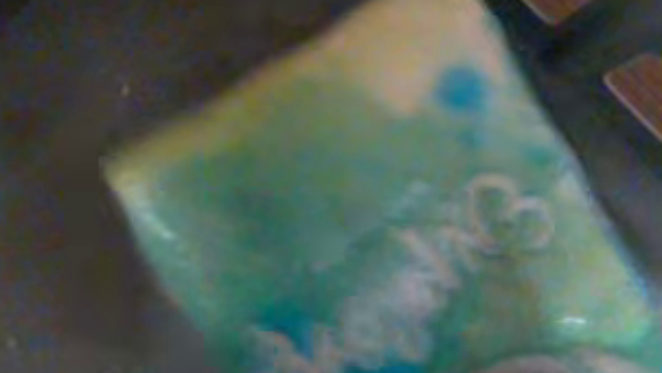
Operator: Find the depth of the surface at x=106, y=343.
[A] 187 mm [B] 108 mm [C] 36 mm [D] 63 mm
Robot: B
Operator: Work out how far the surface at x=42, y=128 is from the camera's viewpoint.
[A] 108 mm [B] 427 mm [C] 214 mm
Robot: A
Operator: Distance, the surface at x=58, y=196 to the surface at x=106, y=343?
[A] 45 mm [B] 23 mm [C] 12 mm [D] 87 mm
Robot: B
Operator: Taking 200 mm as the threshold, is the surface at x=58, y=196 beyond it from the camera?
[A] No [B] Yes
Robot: A
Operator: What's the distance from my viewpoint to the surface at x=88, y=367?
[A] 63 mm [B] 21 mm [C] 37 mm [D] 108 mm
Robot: D
